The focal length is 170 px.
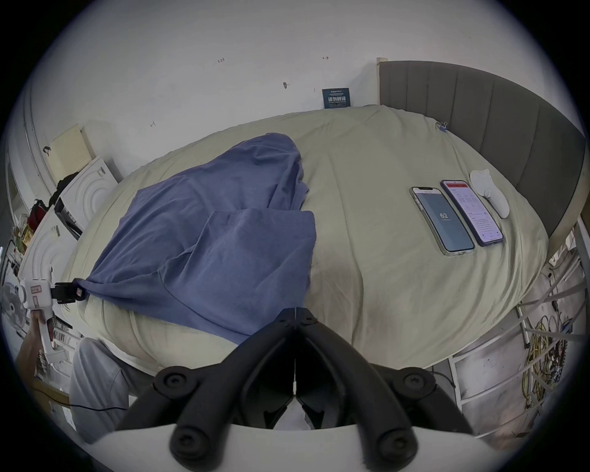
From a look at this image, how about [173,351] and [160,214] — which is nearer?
[173,351]

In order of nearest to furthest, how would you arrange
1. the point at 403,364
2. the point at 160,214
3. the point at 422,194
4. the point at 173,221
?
the point at 403,364, the point at 422,194, the point at 173,221, the point at 160,214

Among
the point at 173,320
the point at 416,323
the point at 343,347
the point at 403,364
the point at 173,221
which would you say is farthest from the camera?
the point at 173,221

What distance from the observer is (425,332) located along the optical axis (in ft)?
0.43

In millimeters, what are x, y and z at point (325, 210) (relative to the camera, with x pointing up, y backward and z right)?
(39, -264, 47)

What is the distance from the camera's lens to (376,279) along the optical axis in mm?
182

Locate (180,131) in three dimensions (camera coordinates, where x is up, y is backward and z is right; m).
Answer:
(0.735, -0.910, -0.809)

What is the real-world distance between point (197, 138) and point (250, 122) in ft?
1.41

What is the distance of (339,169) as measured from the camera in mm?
333

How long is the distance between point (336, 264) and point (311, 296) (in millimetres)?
50

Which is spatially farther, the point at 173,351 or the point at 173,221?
the point at 173,221

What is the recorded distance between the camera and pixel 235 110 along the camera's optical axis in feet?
2.90

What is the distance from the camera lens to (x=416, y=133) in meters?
0.40

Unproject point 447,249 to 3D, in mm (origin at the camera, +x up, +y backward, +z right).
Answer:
(-19, -180, 210)

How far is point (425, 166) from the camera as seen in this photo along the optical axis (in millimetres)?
305

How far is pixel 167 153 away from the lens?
999 mm

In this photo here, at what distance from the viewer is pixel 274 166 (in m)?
0.35

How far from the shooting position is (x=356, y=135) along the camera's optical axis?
43.2cm

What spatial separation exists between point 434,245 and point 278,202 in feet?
0.80

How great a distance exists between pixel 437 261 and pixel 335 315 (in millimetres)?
152

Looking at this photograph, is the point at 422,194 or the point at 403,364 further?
the point at 422,194

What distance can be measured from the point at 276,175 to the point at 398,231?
0.792 ft

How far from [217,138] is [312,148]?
0.61 m
